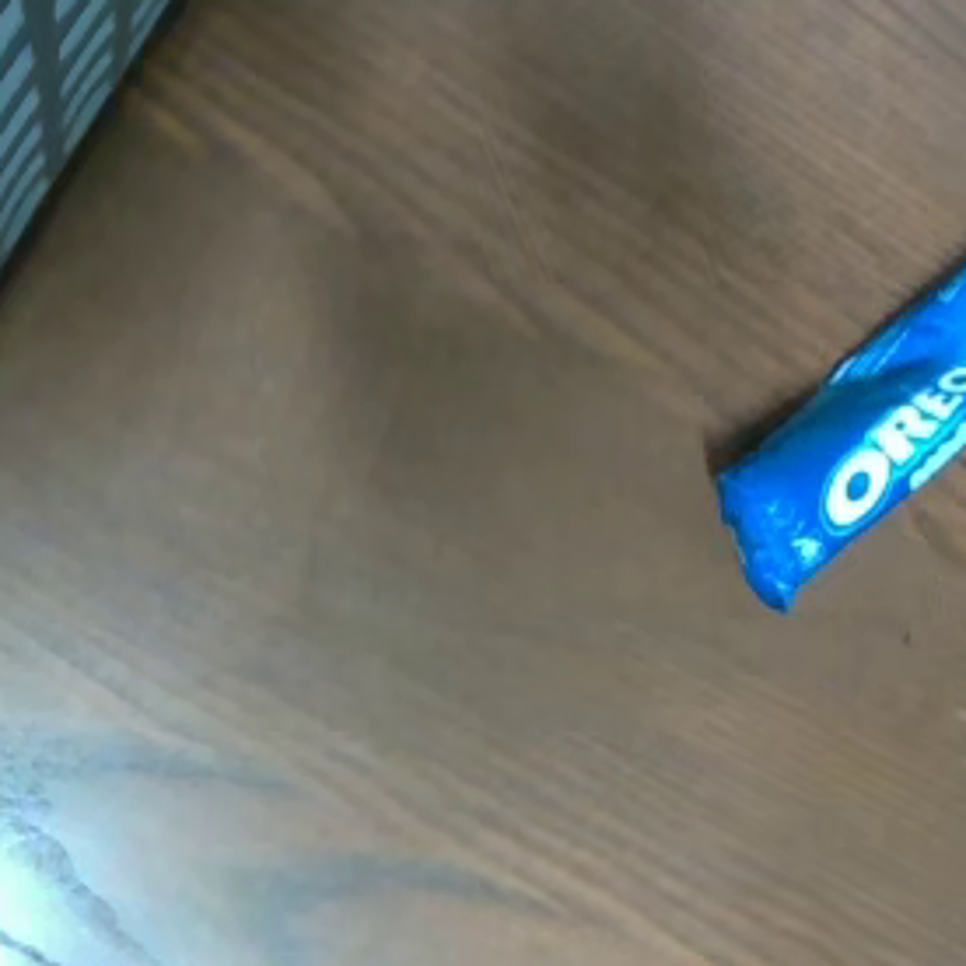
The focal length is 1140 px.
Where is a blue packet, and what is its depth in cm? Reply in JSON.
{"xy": [918, 393], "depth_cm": 41.2}
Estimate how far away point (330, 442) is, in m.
0.396
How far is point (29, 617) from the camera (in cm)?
36.7
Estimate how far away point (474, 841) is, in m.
0.390
